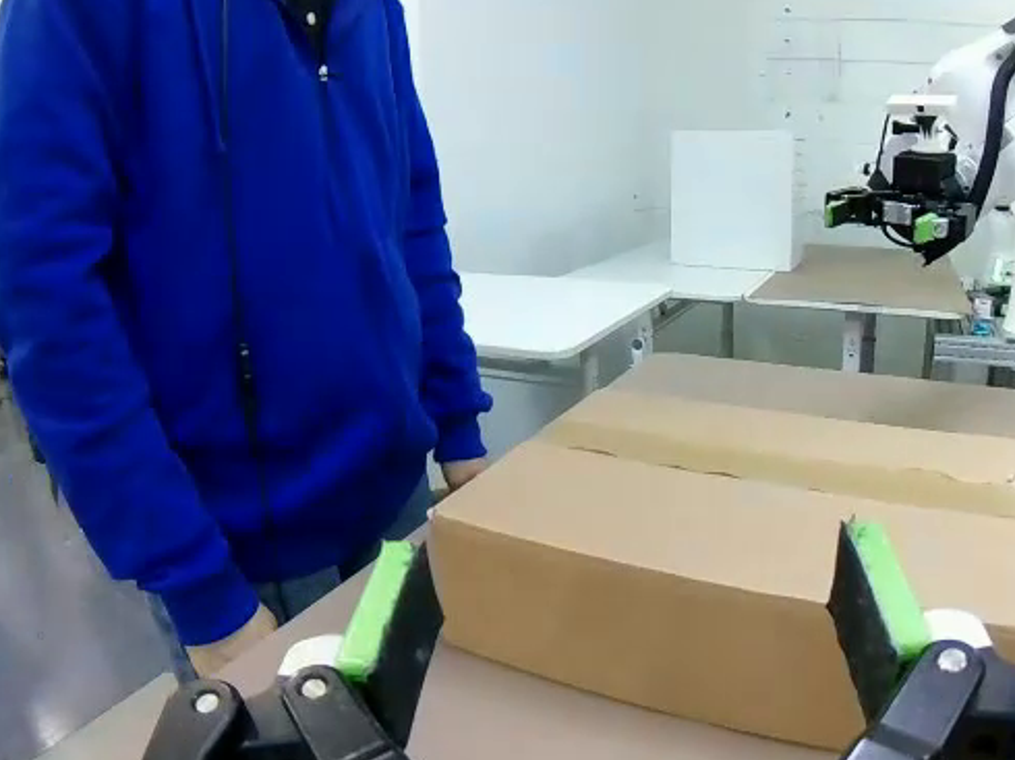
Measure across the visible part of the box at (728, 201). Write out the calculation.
True span ≈ 42.4 cm
Edges: (672, 201), (804, 201)
Span in pixels = 804 − 672 = 132 px
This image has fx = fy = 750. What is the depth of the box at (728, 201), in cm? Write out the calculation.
Depth = focal length × true span / span in pixels = 750 × 42.4 / 132 = 240.9 cm
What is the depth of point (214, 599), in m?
0.437
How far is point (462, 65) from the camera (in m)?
2.159
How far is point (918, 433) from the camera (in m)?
0.526
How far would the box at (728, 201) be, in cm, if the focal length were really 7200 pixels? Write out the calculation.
Depth = focal length × true span / span in pixels = 7200 × 42.4 / 132 = 2312.7 cm
